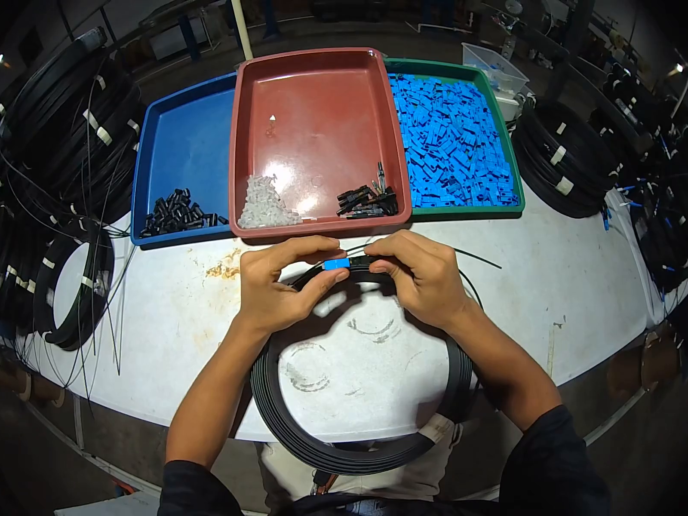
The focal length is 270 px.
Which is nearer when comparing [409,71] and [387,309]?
[387,309]

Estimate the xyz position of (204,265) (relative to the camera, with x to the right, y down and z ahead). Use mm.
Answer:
(-220, 12, 378)

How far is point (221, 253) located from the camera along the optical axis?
0.389 meters

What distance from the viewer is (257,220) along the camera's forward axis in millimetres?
383

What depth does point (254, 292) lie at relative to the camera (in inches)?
9.25

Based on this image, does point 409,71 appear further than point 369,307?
Yes

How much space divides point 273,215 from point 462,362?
0.336 m

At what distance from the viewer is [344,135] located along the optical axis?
42.3cm

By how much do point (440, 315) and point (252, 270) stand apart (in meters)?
0.182

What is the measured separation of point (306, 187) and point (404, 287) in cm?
24.2

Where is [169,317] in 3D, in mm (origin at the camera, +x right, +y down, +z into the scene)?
(-271, 93, 340)

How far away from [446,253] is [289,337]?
0.220m

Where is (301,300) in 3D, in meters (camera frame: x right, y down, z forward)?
(-0.040, 0.040, 0.248)

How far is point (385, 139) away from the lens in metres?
0.403

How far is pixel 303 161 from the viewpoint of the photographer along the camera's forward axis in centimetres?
41.9

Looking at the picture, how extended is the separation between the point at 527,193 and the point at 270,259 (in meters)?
0.505

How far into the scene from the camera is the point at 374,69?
392 millimetres

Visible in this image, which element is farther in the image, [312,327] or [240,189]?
[240,189]

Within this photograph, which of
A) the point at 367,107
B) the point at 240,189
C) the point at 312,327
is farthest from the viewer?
the point at 367,107

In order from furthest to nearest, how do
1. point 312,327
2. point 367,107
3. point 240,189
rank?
point 367,107 → point 240,189 → point 312,327

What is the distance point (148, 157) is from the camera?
0.401m

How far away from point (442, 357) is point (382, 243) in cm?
18.3

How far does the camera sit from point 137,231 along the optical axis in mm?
379
